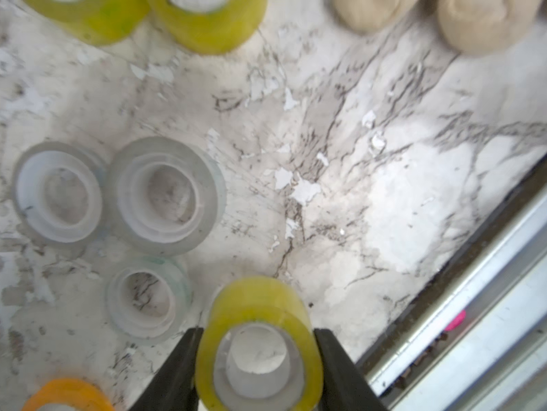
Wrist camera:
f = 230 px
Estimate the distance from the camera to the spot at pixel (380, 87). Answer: approx. 10.2 cm
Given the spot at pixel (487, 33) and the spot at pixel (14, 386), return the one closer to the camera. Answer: the spot at pixel (487, 33)
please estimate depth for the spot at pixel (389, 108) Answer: approx. 10.4 cm
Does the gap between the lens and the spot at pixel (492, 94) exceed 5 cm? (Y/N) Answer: Y
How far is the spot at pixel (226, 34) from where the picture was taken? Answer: approx. 8.8 cm
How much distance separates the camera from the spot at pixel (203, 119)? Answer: approx. 10.3 cm
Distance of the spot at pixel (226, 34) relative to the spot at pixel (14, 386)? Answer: approx. 21.4 cm
